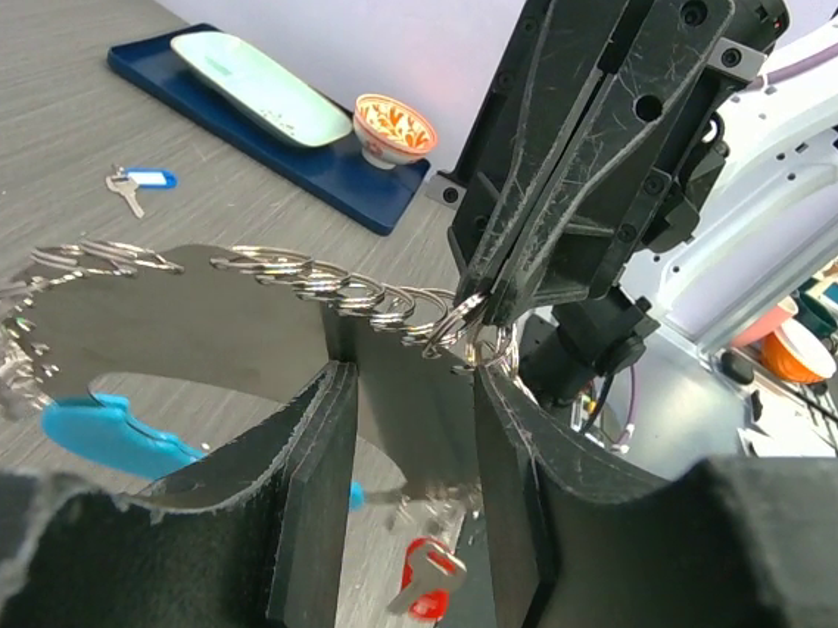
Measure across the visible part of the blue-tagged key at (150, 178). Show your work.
Actual span: about 4.0 cm
Opposite edges: (130, 178), (175, 178)
Apparent span = 175 - 130 = 45 px
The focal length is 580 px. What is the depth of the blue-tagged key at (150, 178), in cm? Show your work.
Depth = focal length * actual span / apparent span = 580 * 4.0 / 45 = 51.6 cm
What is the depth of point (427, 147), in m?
0.740
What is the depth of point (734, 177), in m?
0.366
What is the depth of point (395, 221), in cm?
68.0
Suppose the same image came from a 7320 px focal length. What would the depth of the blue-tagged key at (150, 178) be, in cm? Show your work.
Depth = focal length * actual span / apparent span = 7320 * 4.0 / 45 = 650.7 cm
